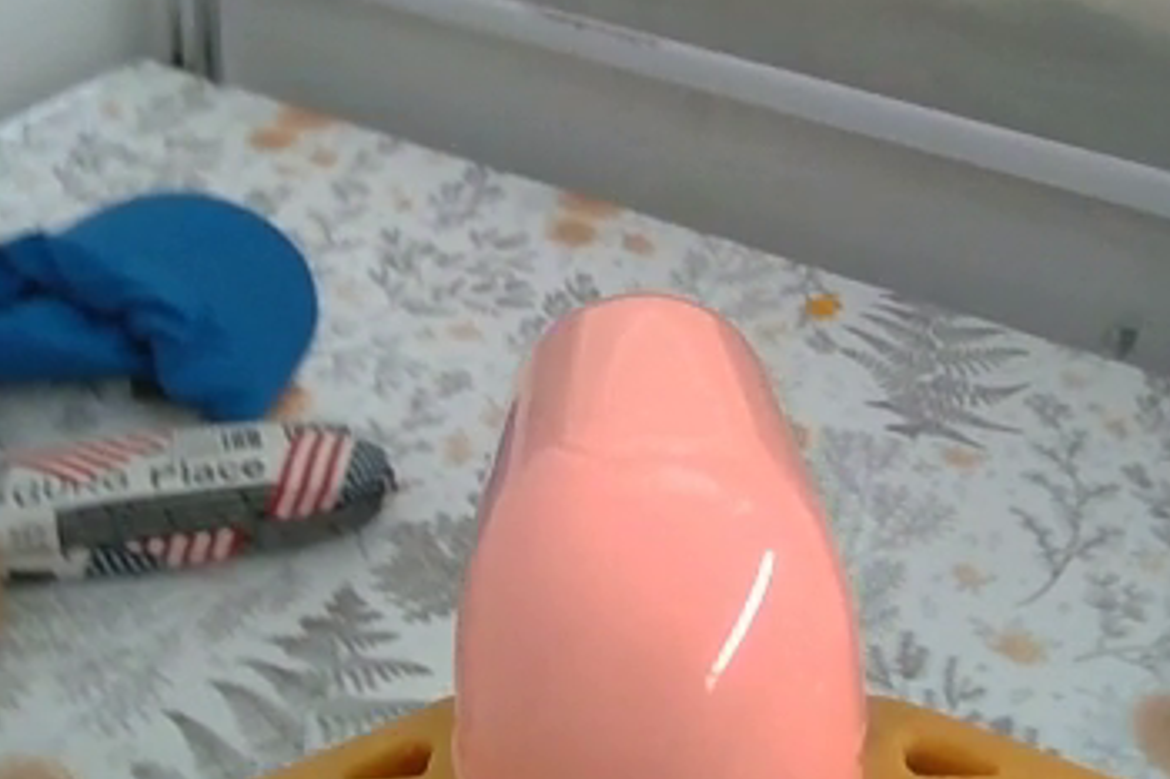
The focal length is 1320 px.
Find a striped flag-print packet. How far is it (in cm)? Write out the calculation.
Position in the image: (202, 496)
Edges: (166, 432), (178, 569)
Apparent size = √((178 - 166)² + (569 - 432)²) = 138 px
Actual size ≈ 5.4 cm
Depth = focal length · actual size / apparent size = 1320 · 5.4 / 138 = 51.7 cm
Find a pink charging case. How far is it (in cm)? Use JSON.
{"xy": [660, 690], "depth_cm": 6.0}
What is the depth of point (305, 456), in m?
0.513
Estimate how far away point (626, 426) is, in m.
0.071
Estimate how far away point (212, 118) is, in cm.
80.8
